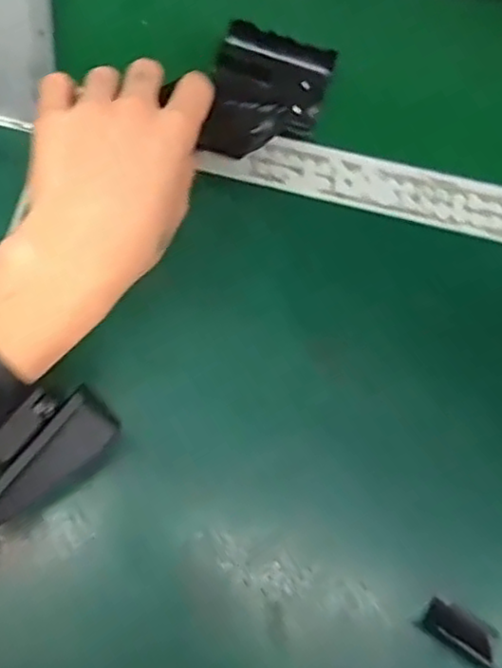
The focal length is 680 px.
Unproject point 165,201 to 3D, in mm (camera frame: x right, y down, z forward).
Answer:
(-41, -65, 329)

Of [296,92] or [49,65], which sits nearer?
[49,65]

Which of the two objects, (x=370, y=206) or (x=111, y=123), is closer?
(x=111, y=123)

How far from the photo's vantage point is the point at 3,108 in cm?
41.1

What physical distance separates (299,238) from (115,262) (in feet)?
0.54

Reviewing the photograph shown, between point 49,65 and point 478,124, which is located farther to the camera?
point 478,124

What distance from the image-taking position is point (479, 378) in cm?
44.3

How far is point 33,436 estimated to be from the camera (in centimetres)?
32.1

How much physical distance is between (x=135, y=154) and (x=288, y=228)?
16.0 cm

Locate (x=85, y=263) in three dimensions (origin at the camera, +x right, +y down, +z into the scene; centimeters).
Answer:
(-7.7, -3.2, 31.2)

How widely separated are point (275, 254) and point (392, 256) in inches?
2.80

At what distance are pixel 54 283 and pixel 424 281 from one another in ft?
0.78

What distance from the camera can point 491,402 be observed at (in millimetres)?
441

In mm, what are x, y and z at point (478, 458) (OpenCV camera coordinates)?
(121, 61, 436)

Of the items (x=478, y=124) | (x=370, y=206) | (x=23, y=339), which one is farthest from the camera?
(x=478, y=124)

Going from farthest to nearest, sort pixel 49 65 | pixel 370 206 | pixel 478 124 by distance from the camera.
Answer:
pixel 478 124
pixel 370 206
pixel 49 65

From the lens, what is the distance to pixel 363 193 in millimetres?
455

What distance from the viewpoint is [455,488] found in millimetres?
435

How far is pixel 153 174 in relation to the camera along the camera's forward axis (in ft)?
1.04

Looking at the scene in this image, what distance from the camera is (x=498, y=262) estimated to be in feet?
1.51

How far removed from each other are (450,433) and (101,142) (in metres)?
0.26

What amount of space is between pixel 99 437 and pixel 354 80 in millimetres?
525

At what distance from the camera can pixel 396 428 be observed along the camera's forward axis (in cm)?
44.7
